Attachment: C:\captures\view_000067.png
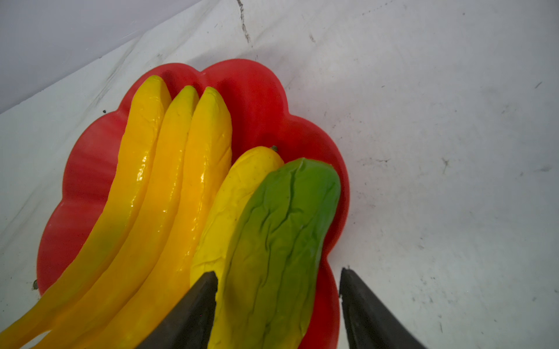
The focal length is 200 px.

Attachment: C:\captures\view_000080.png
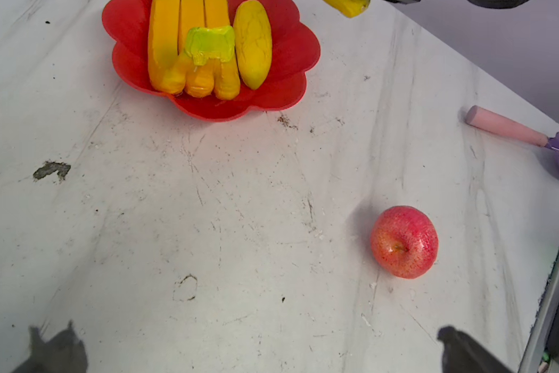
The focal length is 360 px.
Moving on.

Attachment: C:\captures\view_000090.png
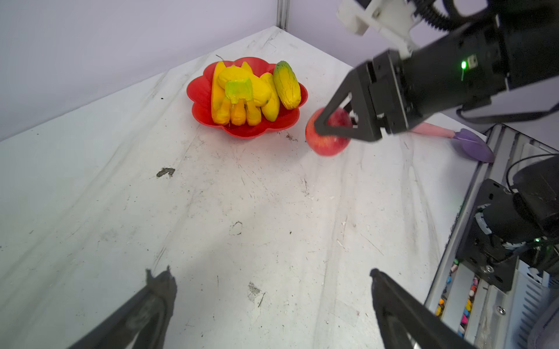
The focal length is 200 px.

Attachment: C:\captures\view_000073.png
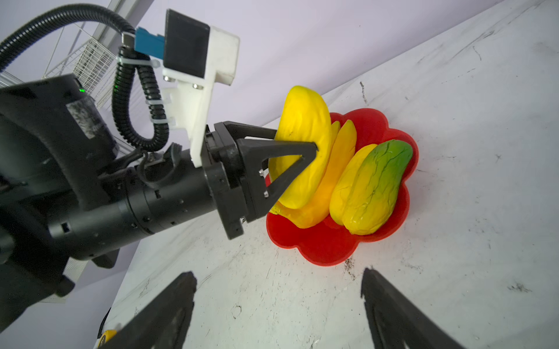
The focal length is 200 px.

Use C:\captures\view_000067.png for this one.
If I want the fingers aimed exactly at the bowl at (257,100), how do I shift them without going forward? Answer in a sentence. I'd say 1.3 cm to the left and 6.3 cm up.
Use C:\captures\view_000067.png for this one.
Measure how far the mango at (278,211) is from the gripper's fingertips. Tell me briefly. 3.2 cm, roughly.
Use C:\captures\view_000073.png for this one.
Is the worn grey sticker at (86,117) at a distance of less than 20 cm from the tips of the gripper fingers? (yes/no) yes
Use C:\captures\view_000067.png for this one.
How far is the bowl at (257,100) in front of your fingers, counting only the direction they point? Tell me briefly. Around 10.1 cm to go.
